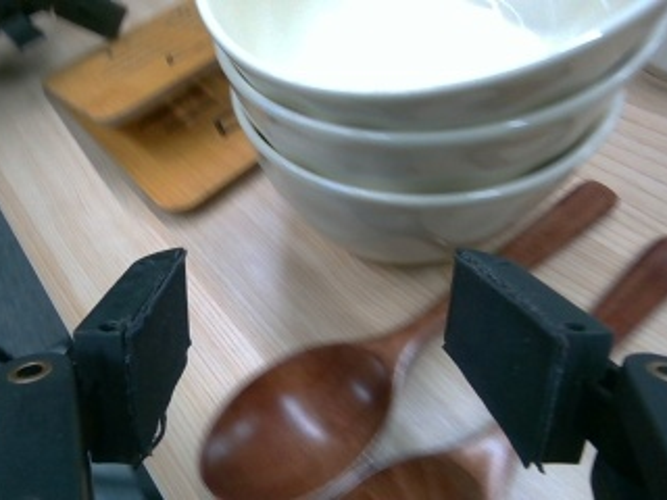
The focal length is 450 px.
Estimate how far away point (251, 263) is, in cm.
19.0
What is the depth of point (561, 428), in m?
0.070
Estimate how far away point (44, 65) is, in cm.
30.7
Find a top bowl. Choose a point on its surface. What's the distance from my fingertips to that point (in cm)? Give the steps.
Where the fingertips would meet: pixel (315, 276), depth ≈ 11.2 cm
Top bowl: pixel (417, 65), depth ≈ 17.1 cm
Forward = object depth − fingertip depth = 17.1 − 11.2 = 5.9 cm
Right of the fingertips ≈ 4.3 cm
Down from the fingertips ≈ -7.6 cm
Total distance = √(forward² + right² + down²) = √(5.9² + 4.3² + (-7.6)²) = 10.5 cm
